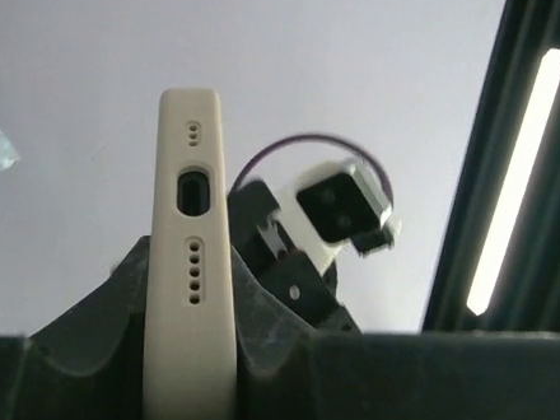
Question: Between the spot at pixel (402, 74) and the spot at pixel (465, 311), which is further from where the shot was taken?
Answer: spot at pixel (465, 311)

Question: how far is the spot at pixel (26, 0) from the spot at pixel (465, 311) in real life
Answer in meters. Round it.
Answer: 2.7

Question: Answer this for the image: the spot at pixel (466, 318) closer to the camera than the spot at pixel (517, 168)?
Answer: nope

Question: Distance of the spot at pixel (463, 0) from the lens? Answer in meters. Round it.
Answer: 0.9

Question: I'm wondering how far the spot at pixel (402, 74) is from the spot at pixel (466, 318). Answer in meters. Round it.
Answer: 2.3

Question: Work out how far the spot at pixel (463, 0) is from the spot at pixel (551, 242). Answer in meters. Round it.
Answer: 1.9

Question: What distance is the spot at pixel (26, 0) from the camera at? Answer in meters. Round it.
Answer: 0.7

